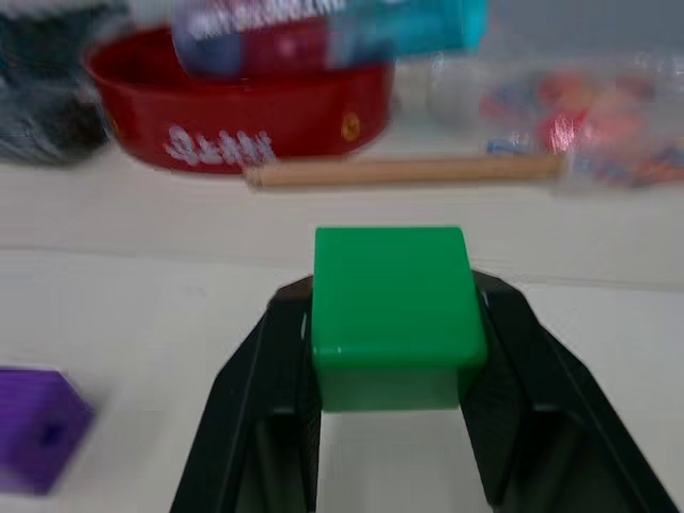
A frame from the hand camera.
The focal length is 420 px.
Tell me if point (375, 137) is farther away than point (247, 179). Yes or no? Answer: yes
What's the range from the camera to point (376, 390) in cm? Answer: roughly 7.3 centimetres
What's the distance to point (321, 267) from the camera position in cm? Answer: roughly 7.5 centimetres
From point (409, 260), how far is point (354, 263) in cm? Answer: roughly 1.0 centimetres
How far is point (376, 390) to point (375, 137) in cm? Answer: roughly 30.8 centimetres
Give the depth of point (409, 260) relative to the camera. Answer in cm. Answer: roughly 7.6 centimetres
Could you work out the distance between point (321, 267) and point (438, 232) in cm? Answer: roughly 2.4 centimetres
